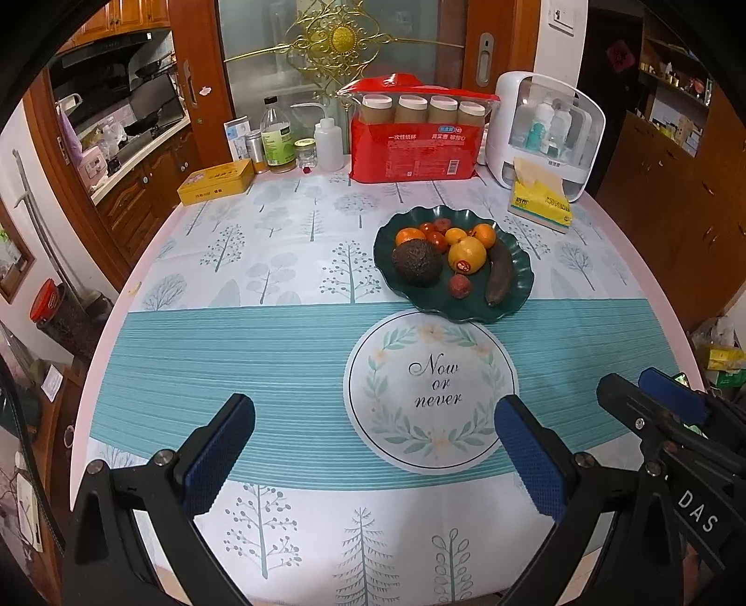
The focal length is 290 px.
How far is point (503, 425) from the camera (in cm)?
9.9
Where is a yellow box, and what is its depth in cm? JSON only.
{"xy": [224, 179], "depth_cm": 53.8}
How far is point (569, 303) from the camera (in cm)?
37.6
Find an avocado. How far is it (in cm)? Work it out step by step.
Position in the image: (418, 261)
Opposite edges: (405, 241), (432, 284)
Size in the image = sqrt((432 - 405)**2 + (284 - 241)**2) = 51 px
Real size ~ 6.5 cm
Distance = focal length * real size / size in the image = 290 * 6.5 / 51 = 37.0 cm
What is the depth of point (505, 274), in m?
0.361
